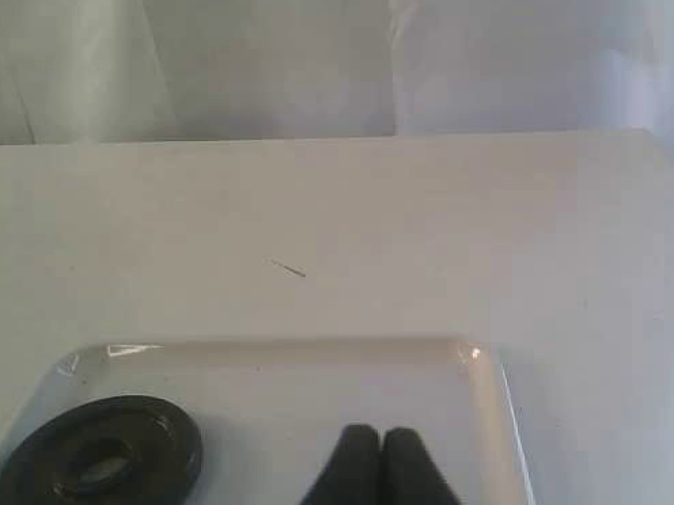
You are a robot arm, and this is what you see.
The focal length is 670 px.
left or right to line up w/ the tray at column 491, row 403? Looks like right.
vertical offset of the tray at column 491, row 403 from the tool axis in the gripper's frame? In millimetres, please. Go 108 mm down.
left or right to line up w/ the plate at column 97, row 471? Looks like left.
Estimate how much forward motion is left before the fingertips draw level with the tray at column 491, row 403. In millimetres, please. About 208 mm.
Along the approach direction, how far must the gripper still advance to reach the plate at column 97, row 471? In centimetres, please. The plate at column 97, row 471: 17.4 cm.
